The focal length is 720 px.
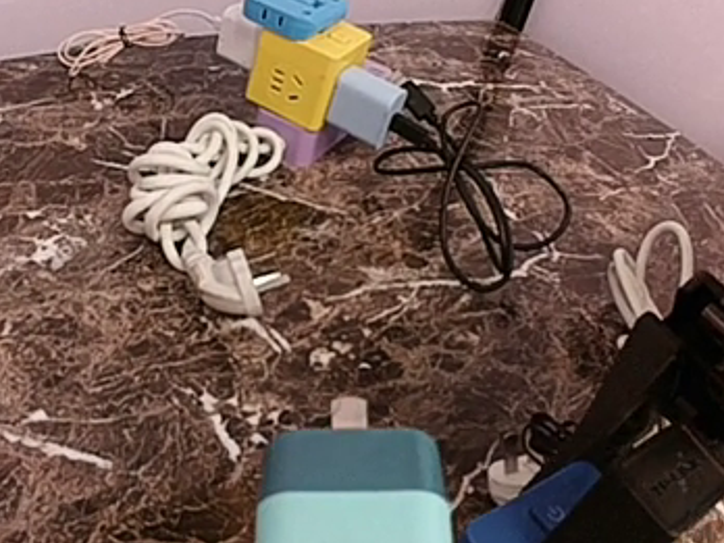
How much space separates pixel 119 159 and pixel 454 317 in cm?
23.8

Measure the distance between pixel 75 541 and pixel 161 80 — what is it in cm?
39.6

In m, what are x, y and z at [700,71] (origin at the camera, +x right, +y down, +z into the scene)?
(0.431, -0.250, 0.815)

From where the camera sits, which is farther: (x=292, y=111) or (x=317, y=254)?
(x=292, y=111)

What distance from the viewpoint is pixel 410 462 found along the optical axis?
0.097m

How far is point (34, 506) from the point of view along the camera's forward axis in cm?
25.5

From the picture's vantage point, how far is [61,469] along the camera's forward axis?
0.891ft

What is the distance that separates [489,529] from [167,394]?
0.175 metres

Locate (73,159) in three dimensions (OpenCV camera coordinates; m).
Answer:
(-0.187, -0.072, 0.434)

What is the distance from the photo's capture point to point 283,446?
0.100 m

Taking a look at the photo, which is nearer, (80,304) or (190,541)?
(190,541)

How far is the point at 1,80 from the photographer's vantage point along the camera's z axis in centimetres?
48.7

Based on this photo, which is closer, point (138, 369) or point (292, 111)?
point (138, 369)

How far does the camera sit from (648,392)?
0.232 m

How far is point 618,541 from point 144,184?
0.984 ft

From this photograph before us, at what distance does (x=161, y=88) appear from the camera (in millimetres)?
533

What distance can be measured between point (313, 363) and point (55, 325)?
0.131 metres

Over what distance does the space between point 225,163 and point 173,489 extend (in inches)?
8.39

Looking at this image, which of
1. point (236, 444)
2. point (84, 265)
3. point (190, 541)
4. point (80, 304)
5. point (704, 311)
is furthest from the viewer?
point (84, 265)

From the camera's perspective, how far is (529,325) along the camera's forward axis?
0.427 metres

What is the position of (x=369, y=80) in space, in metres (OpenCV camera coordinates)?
(0.005, -0.126, 0.458)

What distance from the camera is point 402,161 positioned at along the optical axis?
1.774 ft

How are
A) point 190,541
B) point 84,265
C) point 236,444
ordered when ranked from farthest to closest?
point 84,265
point 236,444
point 190,541
